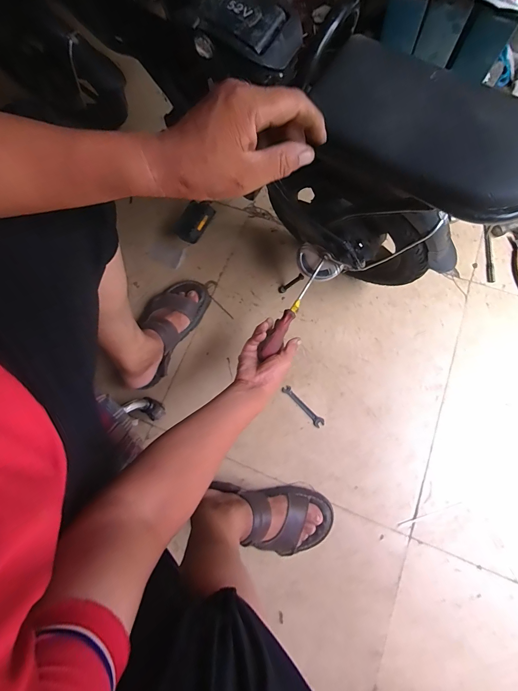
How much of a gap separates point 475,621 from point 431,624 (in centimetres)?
7.9

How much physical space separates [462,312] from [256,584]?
29.72 inches

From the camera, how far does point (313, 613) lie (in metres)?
0.677

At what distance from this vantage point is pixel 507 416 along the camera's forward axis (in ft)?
2.299

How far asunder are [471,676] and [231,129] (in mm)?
980

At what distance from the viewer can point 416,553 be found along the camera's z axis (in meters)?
0.671

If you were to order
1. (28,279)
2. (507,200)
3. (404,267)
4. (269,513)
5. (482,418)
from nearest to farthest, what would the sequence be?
(507,200) < (28,279) < (404,267) < (269,513) < (482,418)

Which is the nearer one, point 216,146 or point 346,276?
point 216,146

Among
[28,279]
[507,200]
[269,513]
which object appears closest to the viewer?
[507,200]

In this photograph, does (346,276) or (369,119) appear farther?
(346,276)

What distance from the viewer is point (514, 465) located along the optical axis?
68.3cm

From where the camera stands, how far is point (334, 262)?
60.6 centimetres

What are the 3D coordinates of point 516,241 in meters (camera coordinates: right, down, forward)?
(0.656, -0.270, 0.764)

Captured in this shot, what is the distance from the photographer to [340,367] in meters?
0.749

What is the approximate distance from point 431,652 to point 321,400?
500mm

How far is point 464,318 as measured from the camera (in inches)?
29.47

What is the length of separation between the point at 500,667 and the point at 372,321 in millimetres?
698

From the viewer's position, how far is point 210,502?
0.623 metres

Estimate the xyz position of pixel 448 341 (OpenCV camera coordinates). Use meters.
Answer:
(0.454, -0.015, 0.745)

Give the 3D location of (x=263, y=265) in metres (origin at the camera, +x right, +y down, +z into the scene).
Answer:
(0.013, -0.213, 0.809)

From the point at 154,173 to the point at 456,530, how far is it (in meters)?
0.822

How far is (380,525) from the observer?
68.7 cm

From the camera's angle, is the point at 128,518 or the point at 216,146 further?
the point at 128,518
